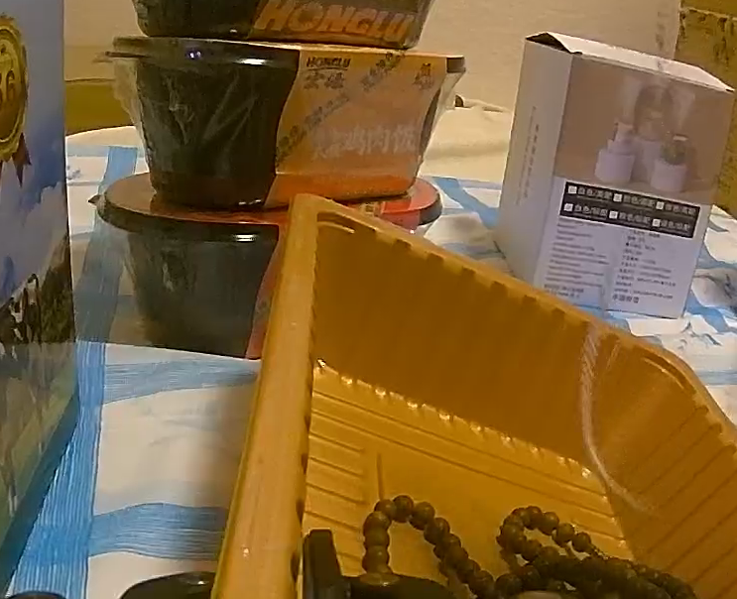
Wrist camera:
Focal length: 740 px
Q1. Could you estimate how far the spot at <250, 562> is from the camera (cm)? Number only.
A1. 11.3

Q2. So which is further, the spot at <163, 525> or the yellow tray located at <522, 369>?
A2. yellow tray located at <522, 369>

Q3. Along the viewing direction, how far away is the spot at <215, 400> (cm)? Number only.
A3. 34.6

Q4. Give an estimate of the distance between the yellow tray located at <522, 369> and the spot at <25, 45>. Measure in cm. Number only.
A4. 24.7

